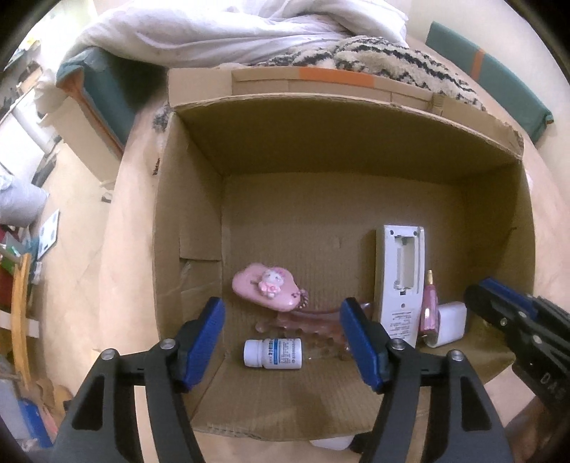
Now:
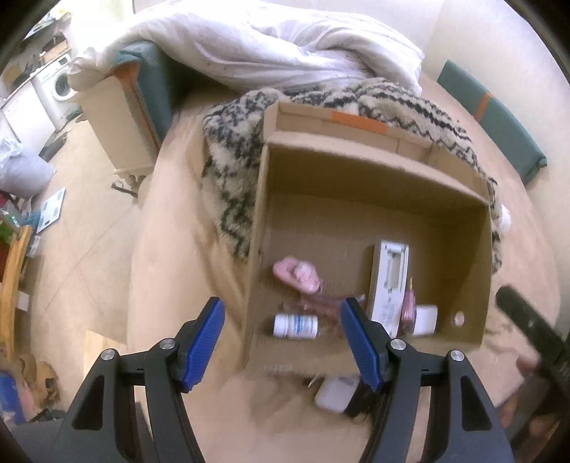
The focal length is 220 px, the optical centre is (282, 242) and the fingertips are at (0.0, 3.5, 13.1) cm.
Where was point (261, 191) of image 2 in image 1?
[169, 174]
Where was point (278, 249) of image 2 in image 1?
[242, 252]
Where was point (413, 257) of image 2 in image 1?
[430, 241]
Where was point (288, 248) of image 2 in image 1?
[257, 249]
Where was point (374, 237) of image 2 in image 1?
[375, 219]
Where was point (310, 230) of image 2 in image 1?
[284, 220]
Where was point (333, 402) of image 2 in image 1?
[331, 443]
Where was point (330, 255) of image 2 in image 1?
[316, 251]
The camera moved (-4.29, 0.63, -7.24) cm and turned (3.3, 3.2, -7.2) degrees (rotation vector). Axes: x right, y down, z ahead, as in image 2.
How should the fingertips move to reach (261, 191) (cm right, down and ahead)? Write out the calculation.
Same point in image 1: (169, 174)
Lens distortion: too large to triangulate
Depth ≈ 16.7 cm
Right of the camera = (x - centre x) × depth / focal length = (261 - 282) × 16.7 / 220 = -1.6 cm
Down from the camera = (y - centre y) × depth / focal length = (191 - 242) × 16.7 / 220 = -3.9 cm
Offset = (right, down, depth) - fingertips = (-1.6, -3.9, 16.7) - (0.0, 3.5, 13.1) = (-1.6, -7.4, 3.6) cm
Is that point where the fingertips would close? no
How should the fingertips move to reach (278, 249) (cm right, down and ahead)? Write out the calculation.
Same point in image 1: (242, 252)
Lens distortion: small
With the camera's turn undone = (242, 252) rotated by (-3.3, -3.2, 7.2) degrees = (227, 259)
Shift in x = 227 - 278 = -51 px
Pixels from centre = 227 - 282 = -55 px
Depth = (focal length × move right - pixels from centre × move ahead) / shift = (220 × (-4.29) - (-55) × (-7.24)) / (-51) = (-943.8 - 398.2) / (-51) = -1342 / (-51) = 26.3 cm
Right of the camera = (x - centre x) × depth / focal length = (278 - 282) × 26.3 / 220 = -0.5 cm
Down from the camera = (y - centre y) × depth / focal length = (249 - 242) × 26.3 / 220 = 0.8 cm
Offset = (right, down, depth) - fingertips = (-0.5, 0.8, 26.3) - (0.0, 3.5, 13.1) = (-0.5, -2.7, 13.2) cm
Is that point where the fingertips would close? no
